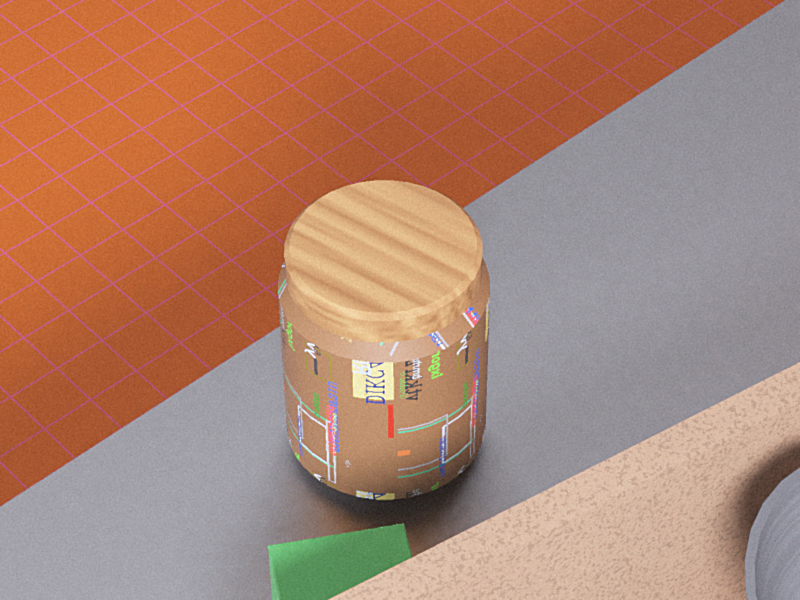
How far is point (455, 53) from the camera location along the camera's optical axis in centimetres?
201.2

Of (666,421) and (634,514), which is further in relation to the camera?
(666,421)

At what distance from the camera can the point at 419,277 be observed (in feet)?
2.610

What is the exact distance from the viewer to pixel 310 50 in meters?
2.016

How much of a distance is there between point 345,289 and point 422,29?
1.267m

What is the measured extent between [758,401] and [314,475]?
19.6 cm

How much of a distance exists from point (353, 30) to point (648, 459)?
1.357 meters

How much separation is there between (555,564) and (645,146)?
0.323 metres

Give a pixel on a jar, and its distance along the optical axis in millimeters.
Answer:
[384, 339], 791 millimeters

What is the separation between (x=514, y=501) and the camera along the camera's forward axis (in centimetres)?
85.6

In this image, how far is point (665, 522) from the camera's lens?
2.402 ft

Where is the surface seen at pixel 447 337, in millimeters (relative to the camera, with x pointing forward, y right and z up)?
(800, 17, -13)

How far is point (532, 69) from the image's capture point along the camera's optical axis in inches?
78.61

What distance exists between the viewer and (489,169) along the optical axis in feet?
6.263

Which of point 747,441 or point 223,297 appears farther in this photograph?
point 223,297

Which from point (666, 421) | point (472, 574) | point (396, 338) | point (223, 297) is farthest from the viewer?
point (223, 297)

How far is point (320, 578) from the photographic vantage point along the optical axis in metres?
0.788

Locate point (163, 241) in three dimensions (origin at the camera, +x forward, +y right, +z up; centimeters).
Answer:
(185.2, -19.2, 4.7)
